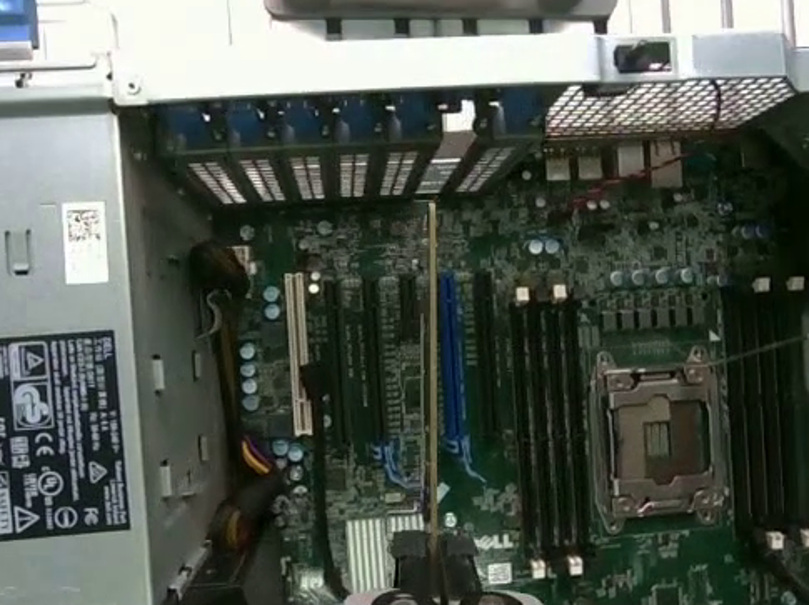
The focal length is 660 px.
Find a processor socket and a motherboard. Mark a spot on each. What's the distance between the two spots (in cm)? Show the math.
Processor socket: at (658, 430), depth ≈ 37.4 cm
Motherboard: at (618, 292), depth ≈ 37.4 cm
Offset across the image ≈ 8.2 cm
Depth offset = 37.4 - 37.4 = 0.0 cm
Total distance = √(offset across the image² + depth offset²) = √(8.2² + 0.0²) = 8.2 cm
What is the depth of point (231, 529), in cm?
28.9
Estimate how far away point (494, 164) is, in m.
0.30
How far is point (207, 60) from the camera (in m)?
0.21
